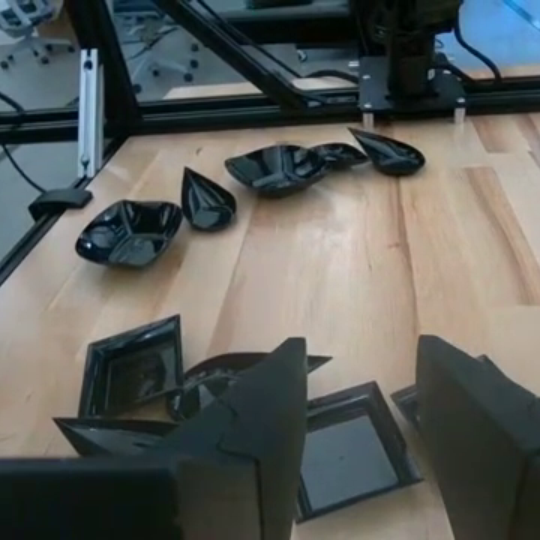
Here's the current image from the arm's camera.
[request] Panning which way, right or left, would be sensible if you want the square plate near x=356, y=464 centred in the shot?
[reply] right
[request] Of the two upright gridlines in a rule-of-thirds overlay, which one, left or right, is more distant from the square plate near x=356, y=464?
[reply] left
